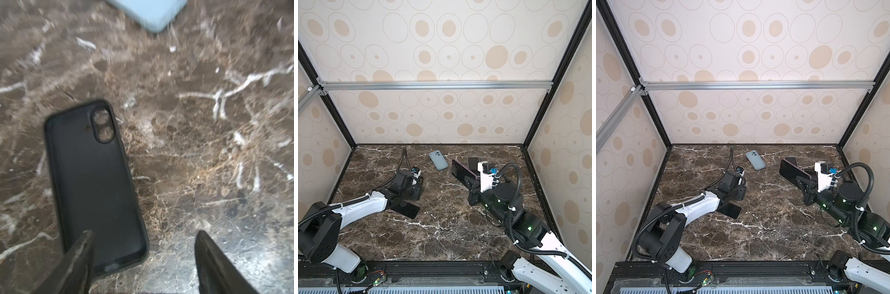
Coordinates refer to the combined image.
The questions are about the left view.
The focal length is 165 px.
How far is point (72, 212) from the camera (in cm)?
15.6
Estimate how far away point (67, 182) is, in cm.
16.1
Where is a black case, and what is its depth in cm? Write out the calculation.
Position in the image: (89, 183)
Endpoints: (54, 200), (132, 179)
Size in the image = √((132 − 54)² + (200 − 179)²) = 81 px
Physical size ≈ 7.7 cm
Depth = focal length × physical size ÷ size in the image = 165 × 7.7 ÷ 81 = 15.7 cm
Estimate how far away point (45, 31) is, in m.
0.202
